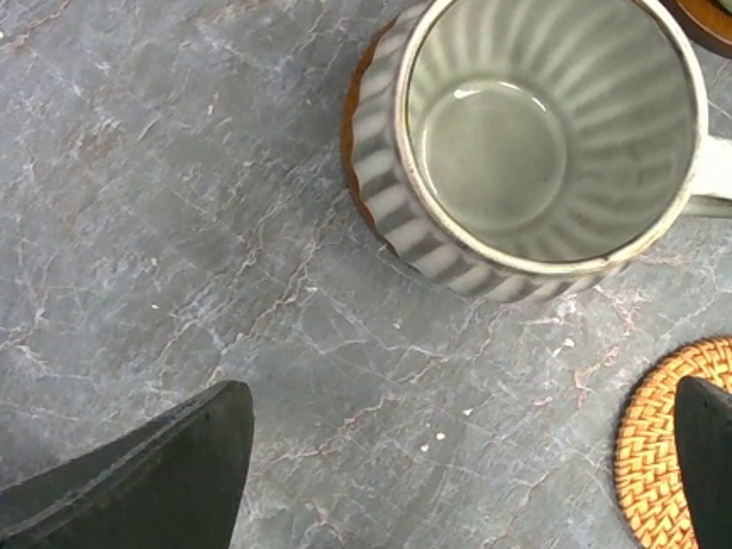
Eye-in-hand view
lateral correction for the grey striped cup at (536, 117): right 2.7 cm
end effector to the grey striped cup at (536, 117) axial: 14.2 cm
